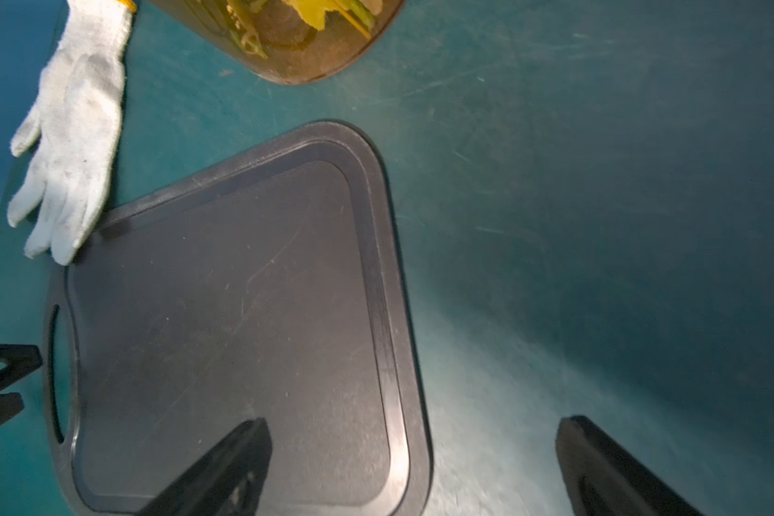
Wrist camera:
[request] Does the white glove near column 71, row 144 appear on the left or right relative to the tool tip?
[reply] Left, I think.
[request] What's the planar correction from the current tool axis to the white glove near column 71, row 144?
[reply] The gripper should go 26.9 cm left and 6.3 cm up.
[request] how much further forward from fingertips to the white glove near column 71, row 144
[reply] 19.8 cm more.
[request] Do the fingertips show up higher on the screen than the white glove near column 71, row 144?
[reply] No.
